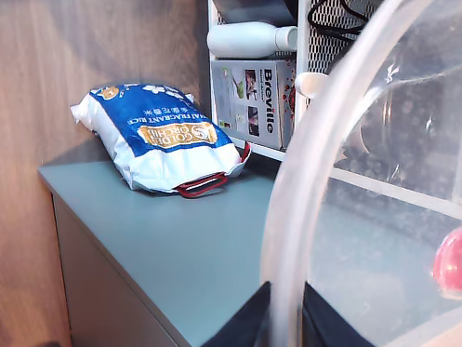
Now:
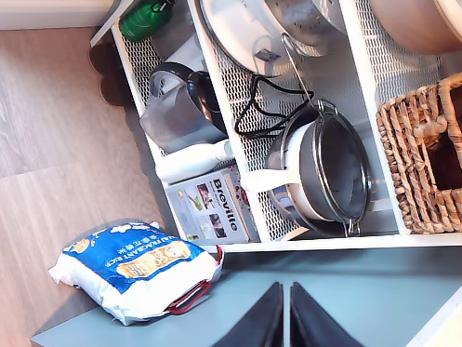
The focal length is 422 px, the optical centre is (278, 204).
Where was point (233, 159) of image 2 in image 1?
[294, 53]
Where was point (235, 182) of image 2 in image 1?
[287, 80]
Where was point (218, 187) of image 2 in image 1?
[268, 79]
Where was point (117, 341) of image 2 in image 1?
[118, 203]
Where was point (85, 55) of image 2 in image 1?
out of view
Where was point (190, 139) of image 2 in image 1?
[254, 13]
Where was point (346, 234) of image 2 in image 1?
[387, 179]
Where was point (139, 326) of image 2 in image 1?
[145, 195]
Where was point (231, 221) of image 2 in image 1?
[269, 122]
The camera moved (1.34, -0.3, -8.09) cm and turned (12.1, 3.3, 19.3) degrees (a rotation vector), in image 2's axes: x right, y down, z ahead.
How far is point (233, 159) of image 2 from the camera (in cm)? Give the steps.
Same point in image 1: (294, 53)
Lens distortion: small
With the camera's turn undone = (294, 53) rotated by (-12.1, -3.3, -19.3) degrees = (236, 153)
Disparity in y = 153 - 159 = -6 px, too small to triangulate
Depth ~ 94.8 cm
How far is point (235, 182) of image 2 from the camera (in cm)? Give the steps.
Same point in image 1: (287, 80)
Lens distortion: small
With the camera's turn undone = (287, 80) rotated by (-12.1, -3.3, -19.3) degrees = (238, 178)
Disparity in y = 178 - 182 = -4 px, too small to triangulate
Depth ~ 92.8 cm
